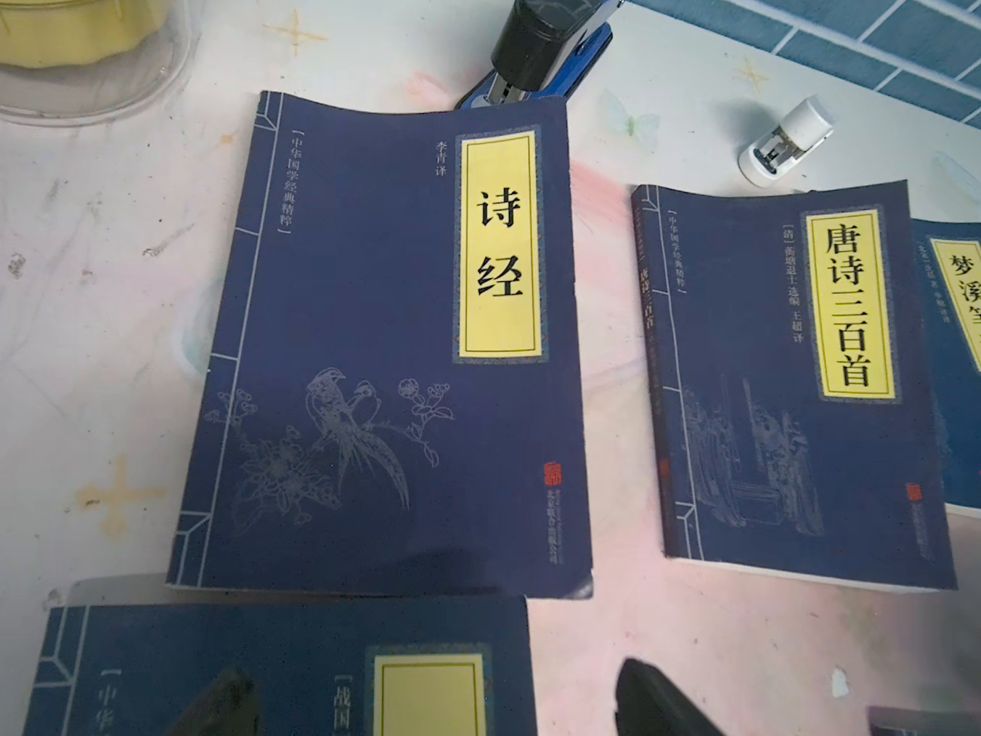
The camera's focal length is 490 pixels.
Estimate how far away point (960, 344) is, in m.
0.277
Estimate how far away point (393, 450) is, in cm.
16.6
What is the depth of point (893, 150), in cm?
36.8
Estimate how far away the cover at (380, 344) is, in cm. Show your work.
Actual size ≈ 12.5 cm
Edges: (214, 341), (577, 348)
Size in pixels = √((577 − 214)² + (348 − 341)²) = 363 px
Depth = focal length × actual size ÷ size in pixels = 490 × 12.5 ÷ 363 = 16.9 cm
